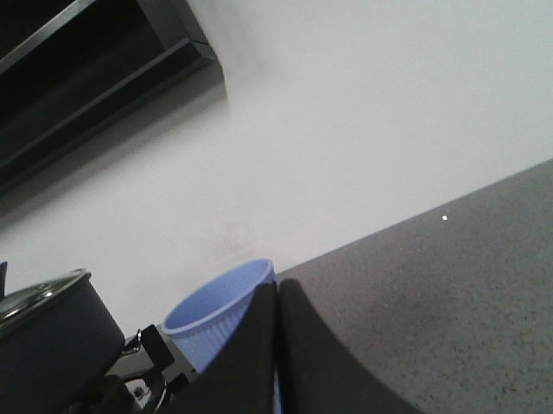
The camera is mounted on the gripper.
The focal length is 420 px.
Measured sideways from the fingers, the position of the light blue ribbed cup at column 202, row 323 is 4.4 centimeters left.
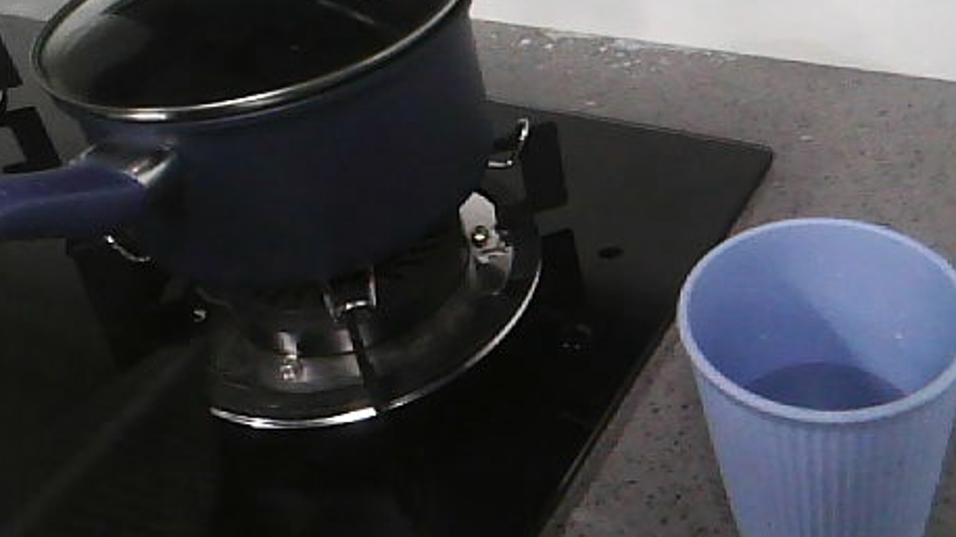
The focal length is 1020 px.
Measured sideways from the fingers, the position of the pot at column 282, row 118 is 10.4 centimeters left.
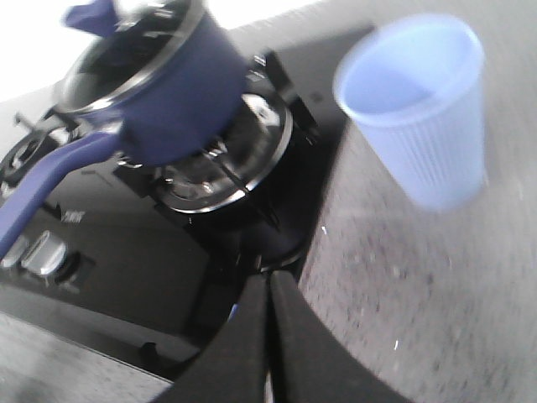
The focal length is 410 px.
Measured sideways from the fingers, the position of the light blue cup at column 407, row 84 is 9.5 centimeters right.
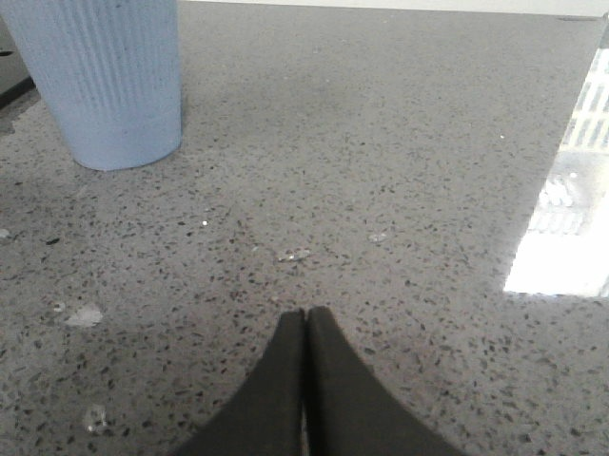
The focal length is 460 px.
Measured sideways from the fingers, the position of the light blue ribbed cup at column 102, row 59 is 8.5 centimeters left.
